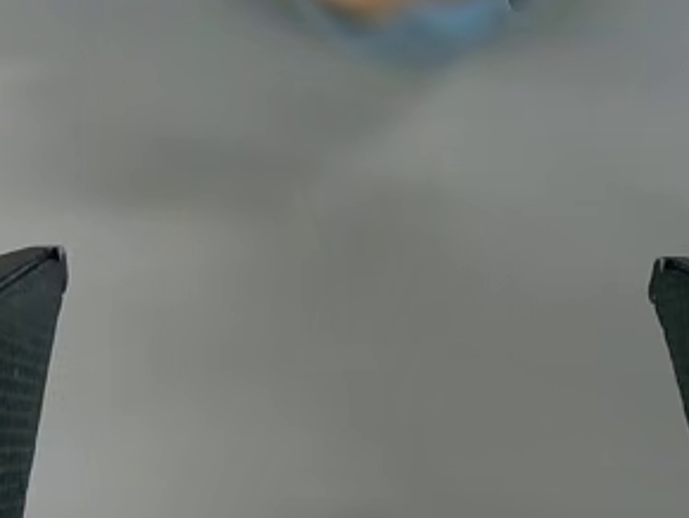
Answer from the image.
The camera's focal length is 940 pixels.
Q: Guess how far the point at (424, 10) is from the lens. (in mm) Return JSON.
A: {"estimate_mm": 158}
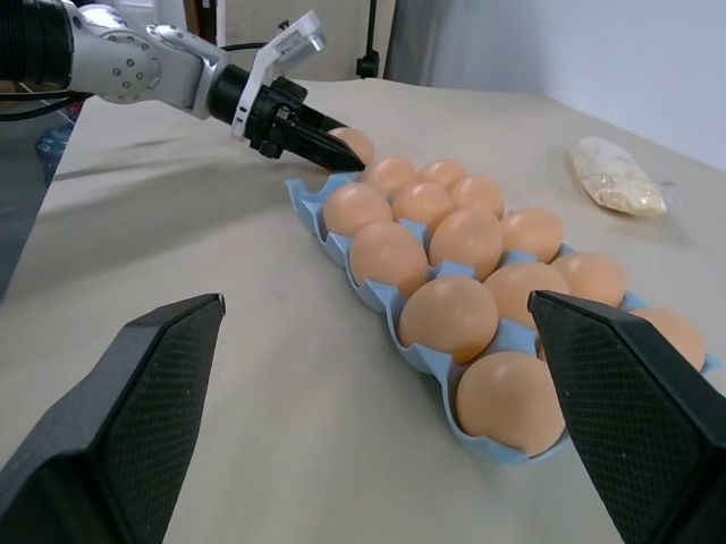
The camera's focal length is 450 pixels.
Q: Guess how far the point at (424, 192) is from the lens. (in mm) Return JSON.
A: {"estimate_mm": 287}
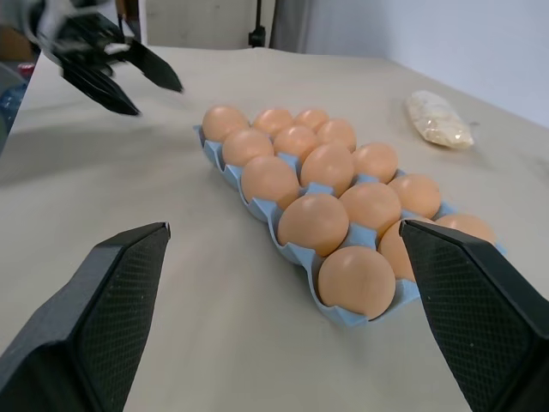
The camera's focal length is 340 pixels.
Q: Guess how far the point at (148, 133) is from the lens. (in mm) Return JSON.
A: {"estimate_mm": 354}
